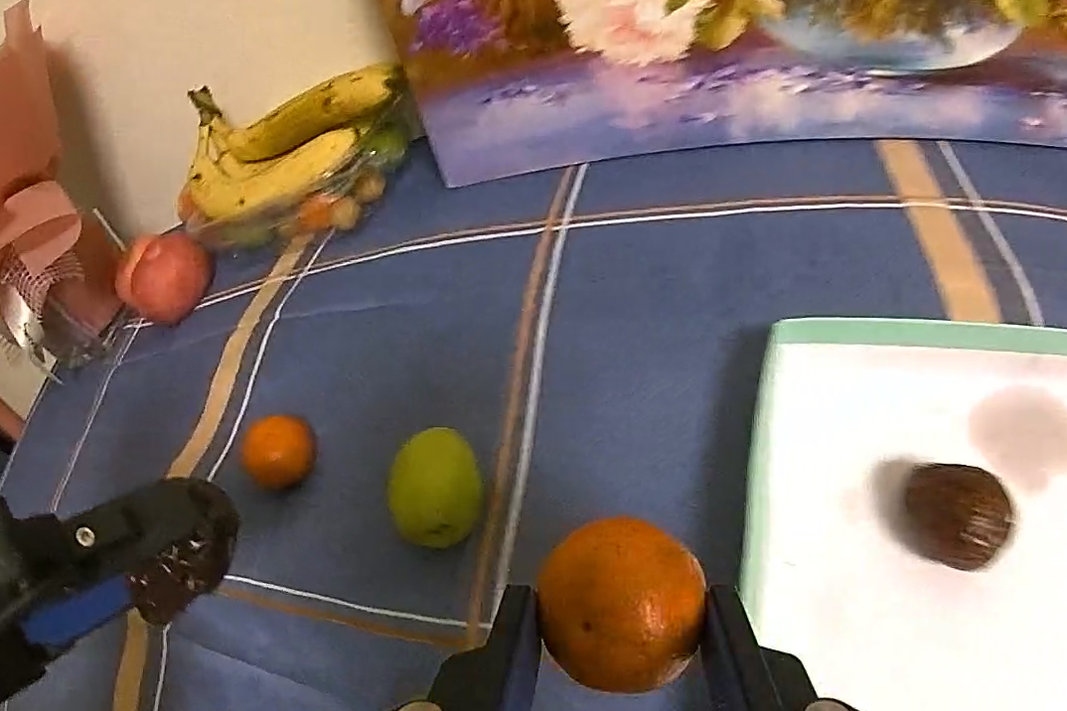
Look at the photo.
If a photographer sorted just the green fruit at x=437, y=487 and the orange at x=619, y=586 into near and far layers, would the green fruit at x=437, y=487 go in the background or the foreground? the background
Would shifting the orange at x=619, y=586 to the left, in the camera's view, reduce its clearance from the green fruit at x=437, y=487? yes
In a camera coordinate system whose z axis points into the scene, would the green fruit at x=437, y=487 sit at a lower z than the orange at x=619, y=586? no
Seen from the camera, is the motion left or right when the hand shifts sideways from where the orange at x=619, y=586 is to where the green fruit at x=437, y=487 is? left
